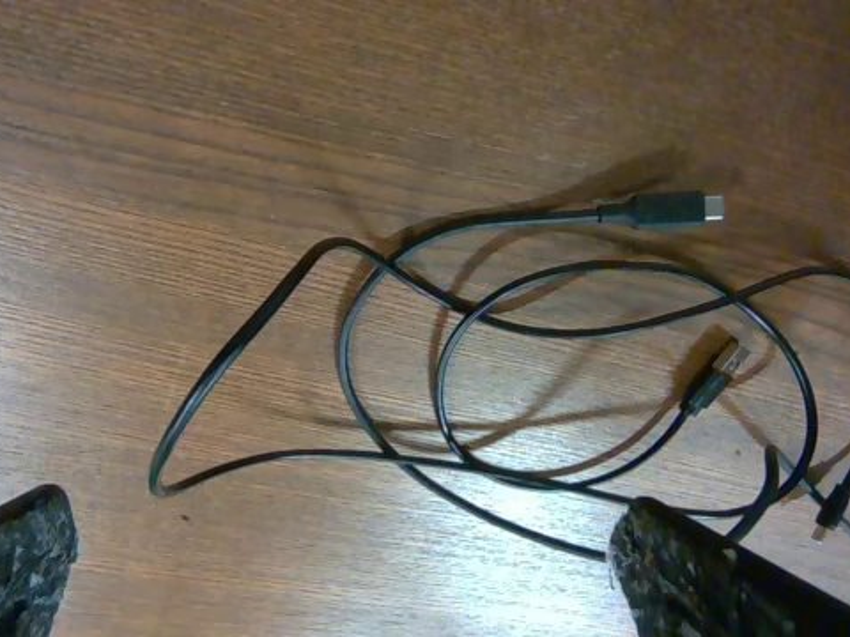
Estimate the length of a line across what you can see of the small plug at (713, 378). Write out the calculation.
Physical size ≈ 3.5 cm
Edge pixels: (685, 410), (742, 347)
Size in the image = sqrt((742 - 685)^2 + (410 - 347)^2) = 85 px
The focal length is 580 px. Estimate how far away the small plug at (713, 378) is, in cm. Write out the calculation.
Distance from the camera = focal length * physical size / size in the image = 580 * 3.5 / 85 = 23.9 cm
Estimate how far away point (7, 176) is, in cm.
18.9
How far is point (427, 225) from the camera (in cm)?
20.7
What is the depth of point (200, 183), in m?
0.195
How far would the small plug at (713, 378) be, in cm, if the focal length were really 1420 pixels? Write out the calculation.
Distance from the camera = focal length * physical size / size in the image = 1420 * 3.5 / 85 = 58.5 cm
